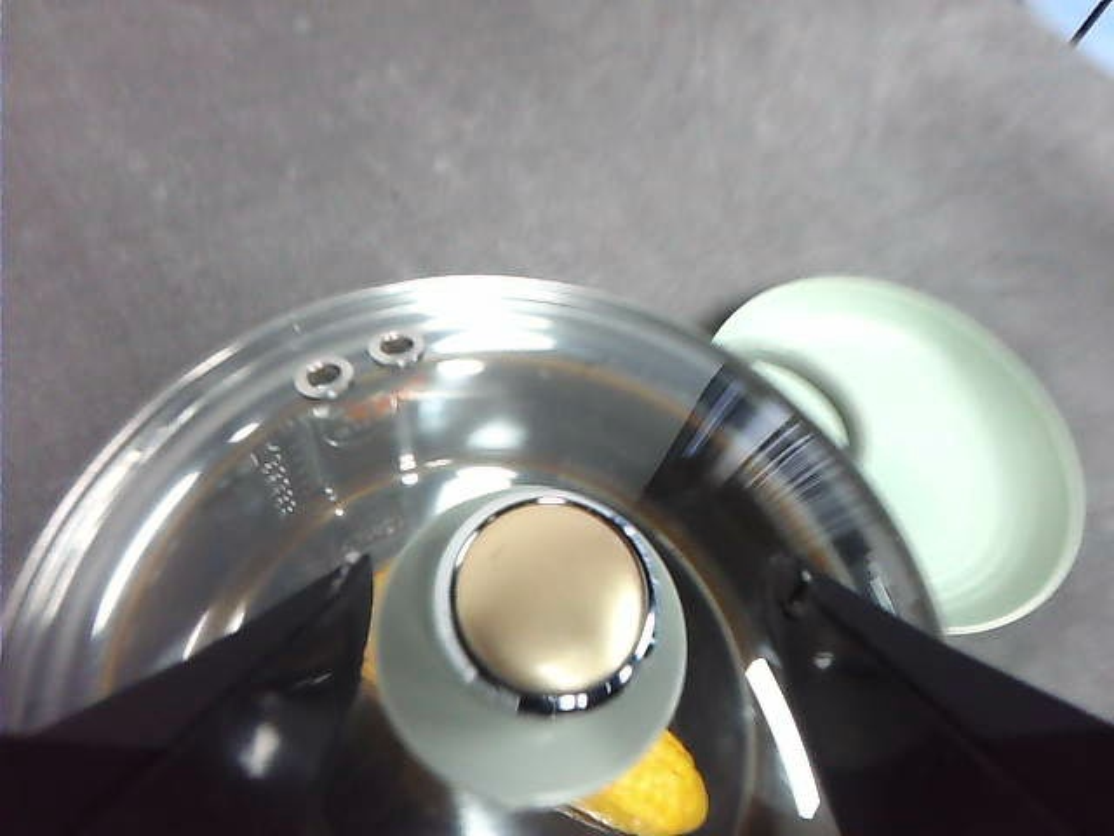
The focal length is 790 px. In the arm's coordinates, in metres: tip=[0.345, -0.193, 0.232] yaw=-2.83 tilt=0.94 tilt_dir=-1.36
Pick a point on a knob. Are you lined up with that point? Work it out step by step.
Knob: at (549, 603)
Going straight down, the gripper lands at: (552, 628)
Error right in the picture ≈ -0.001 m
Error up in the picture ≈ 0.004 m
Picture right, in the arm's axes = (cos(yaw), sin(yaw)) = (cos(-2.83), sin(-2.83)) = (-0.952, -0.307)
Picture up, in the arm's axes = (-sin(yaw), cos(yaw)) = (0.307, -0.952)
Move = error right · picture right + error up · picture up = -0.001 · (-0.952, -0.307) + 0.004 · (0.307, -0.952) = (0.002, -0.004) m
New position = tip + move = (0.345, -0.193) + (0.002, -0.004) = (0.347, -0.197) m
Distance to move = √(0.002² + (-0.004)²) = 0.004 m
Lined up (within 0.02 m)? 0.004 < 0.02, so yes
